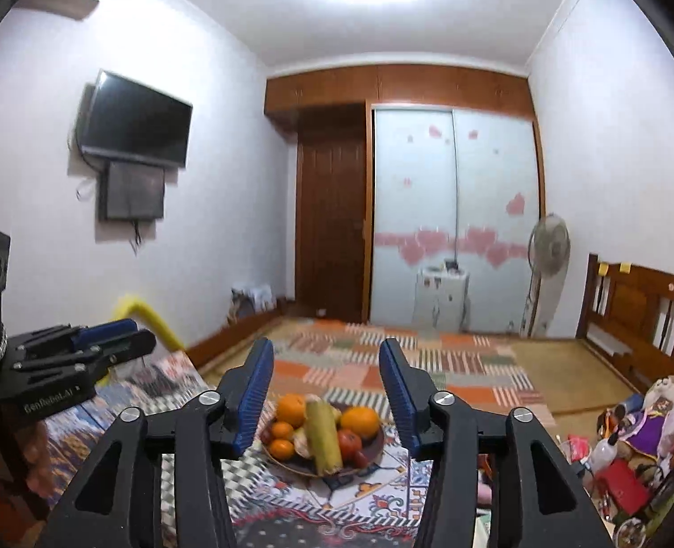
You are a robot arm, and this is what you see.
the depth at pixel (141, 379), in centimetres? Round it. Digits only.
62
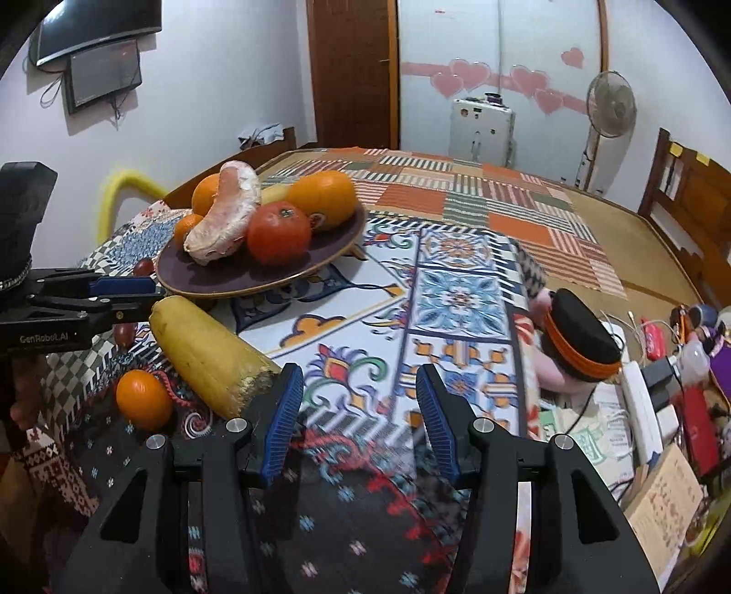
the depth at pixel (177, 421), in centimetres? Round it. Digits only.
12
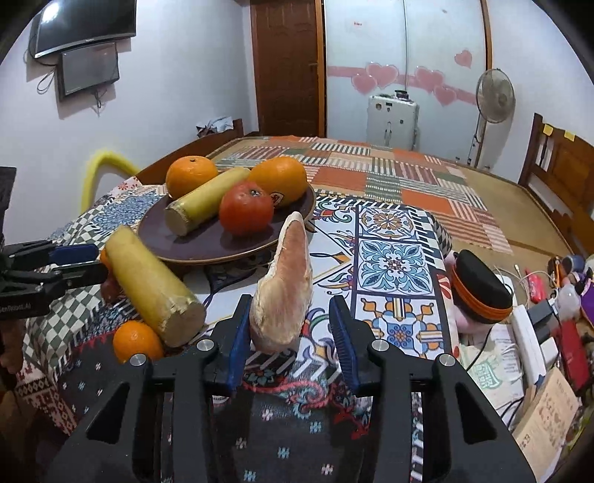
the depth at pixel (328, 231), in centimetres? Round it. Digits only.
23
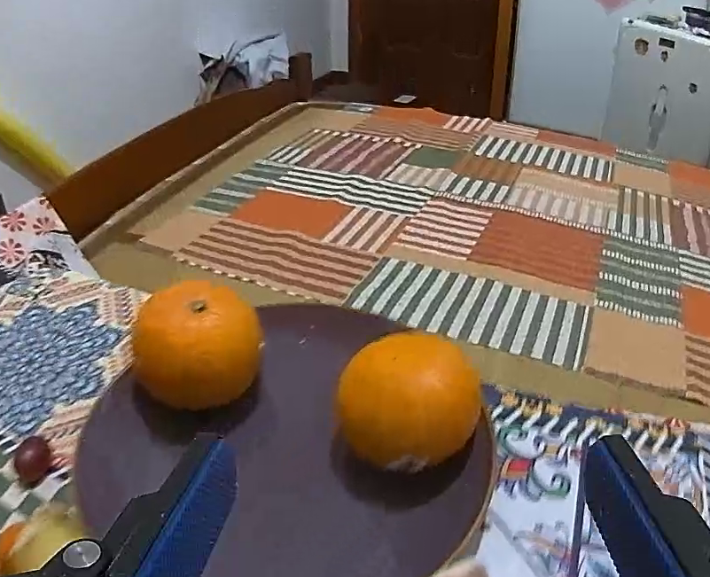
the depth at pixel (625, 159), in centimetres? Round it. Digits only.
107
